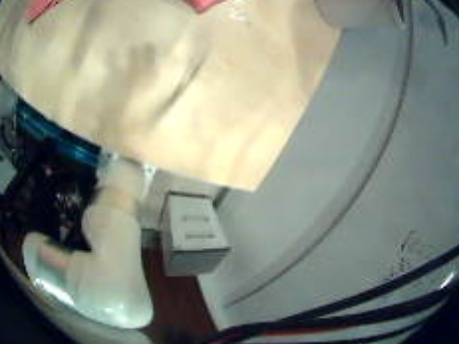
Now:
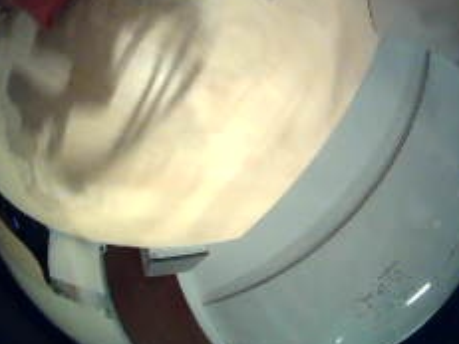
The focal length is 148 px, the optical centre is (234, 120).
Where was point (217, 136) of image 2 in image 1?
[232, 87]
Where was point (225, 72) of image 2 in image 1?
[234, 58]
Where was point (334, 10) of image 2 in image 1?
[287, 26]
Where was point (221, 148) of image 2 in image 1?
[234, 94]
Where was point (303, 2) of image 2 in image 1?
[266, 27]
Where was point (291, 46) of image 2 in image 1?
[262, 47]
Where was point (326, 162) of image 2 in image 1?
[330, 150]
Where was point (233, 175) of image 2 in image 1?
[242, 115]
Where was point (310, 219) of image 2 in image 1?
[321, 204]
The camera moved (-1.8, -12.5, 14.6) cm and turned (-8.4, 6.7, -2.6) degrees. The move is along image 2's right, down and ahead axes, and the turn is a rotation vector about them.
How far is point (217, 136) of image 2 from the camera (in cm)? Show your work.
Same point in image 1: (232, 87)
Lens distortion: small
Corrected for the turn = (232, 87) rotated by (8.4, -6.7, 2.6) degrees = (216, 62)
Parallax in y = 62 - 136 = -74 px
Pixels from centre = 62 - 120 = -58 px
Depth = (focal length * move down - pixels from centre * move ahead) / parallax = (148 * (-12.5) - (-58) * 14.6) / (-74) = (-1850 - (-846.8)) / (-74) = -1003.2 / (-74) = 13.6 cm
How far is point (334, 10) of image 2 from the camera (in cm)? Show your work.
Same point in image 1: (287, 26)
Lens distortion: too large to triangulate
Depth by eye ~ 12.8 cm
